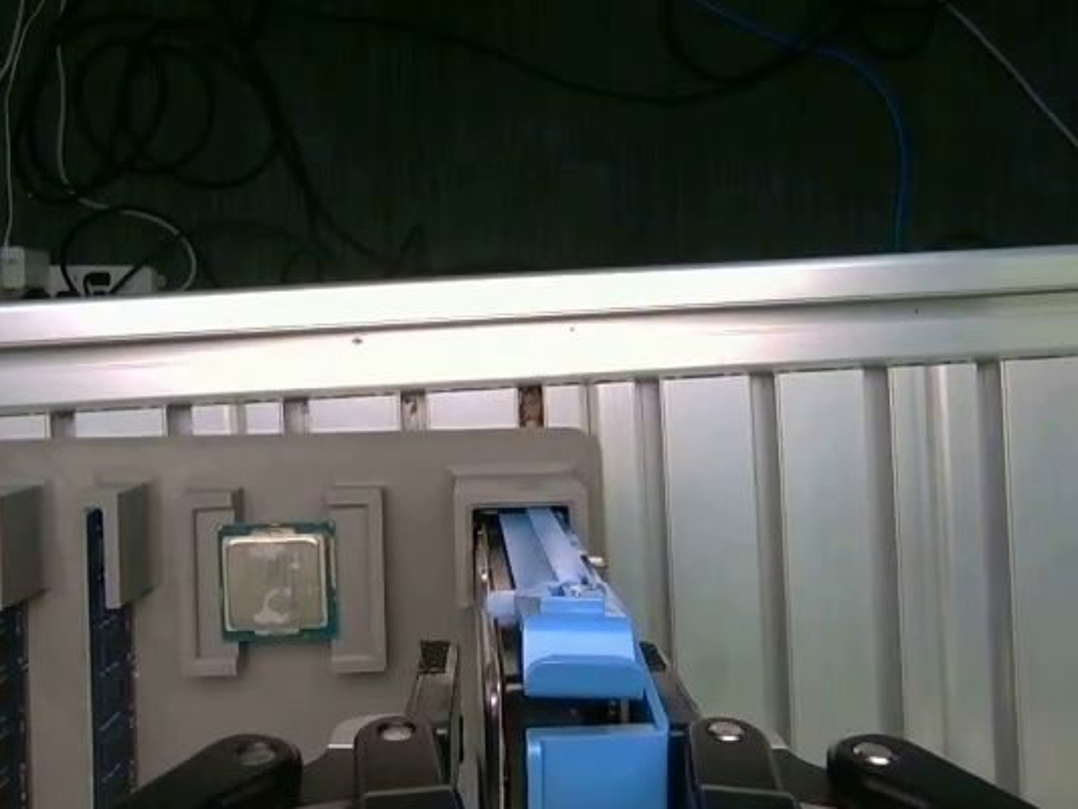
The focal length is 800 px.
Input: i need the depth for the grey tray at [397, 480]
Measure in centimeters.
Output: 26.5 centimeters
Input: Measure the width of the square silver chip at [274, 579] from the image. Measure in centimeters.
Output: 3.7 centimeters
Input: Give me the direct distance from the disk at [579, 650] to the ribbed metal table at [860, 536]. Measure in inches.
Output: 7.8 inches
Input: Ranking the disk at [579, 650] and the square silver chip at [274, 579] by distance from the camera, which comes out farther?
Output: the square silver chip
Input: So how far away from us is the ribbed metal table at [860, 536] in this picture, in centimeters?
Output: 27.6 centimeters
